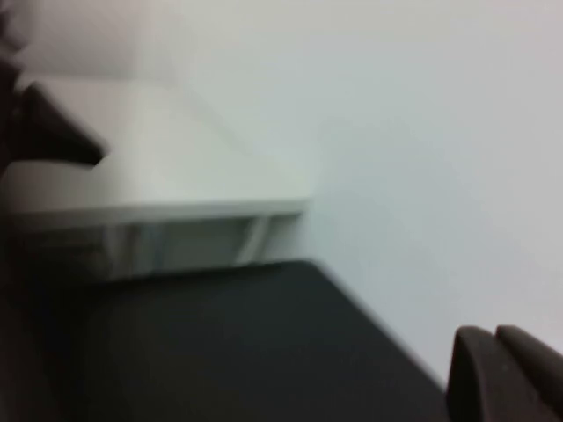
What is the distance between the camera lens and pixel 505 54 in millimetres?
745

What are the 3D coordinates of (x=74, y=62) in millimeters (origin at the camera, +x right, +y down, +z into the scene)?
(-535, -415, 1432)

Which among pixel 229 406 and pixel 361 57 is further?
pixel 361 57

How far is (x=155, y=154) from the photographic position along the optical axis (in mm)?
1060

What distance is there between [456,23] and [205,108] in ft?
2.327

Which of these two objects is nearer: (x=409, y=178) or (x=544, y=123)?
(x=544, y=123)

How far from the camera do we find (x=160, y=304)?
2.531 feet

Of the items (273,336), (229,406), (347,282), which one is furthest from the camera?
(347,282)

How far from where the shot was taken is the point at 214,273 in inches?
34.96

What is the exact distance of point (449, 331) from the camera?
2.783ft

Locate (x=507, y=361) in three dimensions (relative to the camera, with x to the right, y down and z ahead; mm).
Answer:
(41, 26, 95)

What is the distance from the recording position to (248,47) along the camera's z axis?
120.1 cm

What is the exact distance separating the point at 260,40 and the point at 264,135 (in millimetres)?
205

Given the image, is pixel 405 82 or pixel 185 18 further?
pixel 185 18

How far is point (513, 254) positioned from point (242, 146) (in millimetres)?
676

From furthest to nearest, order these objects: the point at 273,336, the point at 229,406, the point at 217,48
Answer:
1. the point at 217,48
2. the point at 273,336
3. the point at 229,406

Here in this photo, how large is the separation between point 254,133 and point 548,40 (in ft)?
2.141

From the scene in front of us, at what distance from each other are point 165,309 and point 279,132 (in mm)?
521

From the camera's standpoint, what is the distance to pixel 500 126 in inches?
29.85

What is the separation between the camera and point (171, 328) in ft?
2.409

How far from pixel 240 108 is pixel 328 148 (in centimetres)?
30.4

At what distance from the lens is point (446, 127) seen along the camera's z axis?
2.710 ft

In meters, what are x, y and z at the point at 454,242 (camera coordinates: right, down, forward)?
(0.279, 0.038, 0.831)
